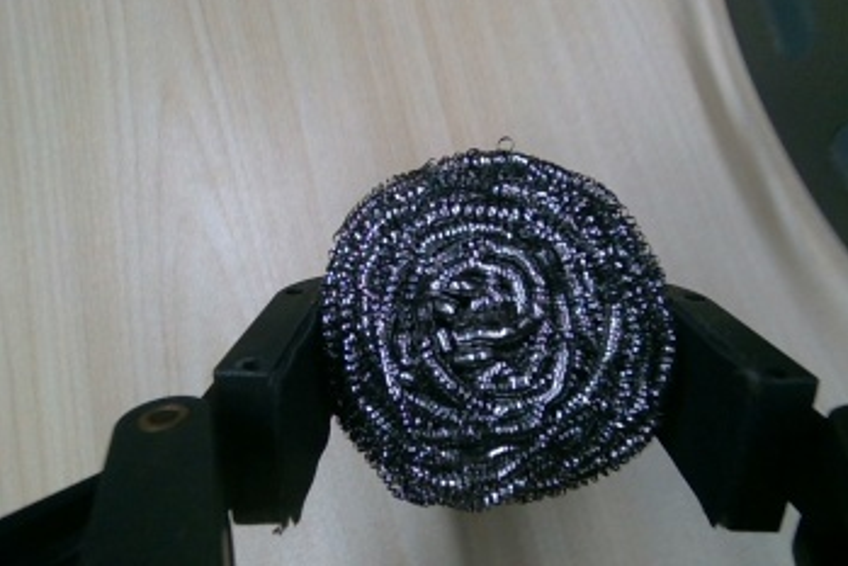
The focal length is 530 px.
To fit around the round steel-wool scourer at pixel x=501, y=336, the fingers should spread 45 mm.
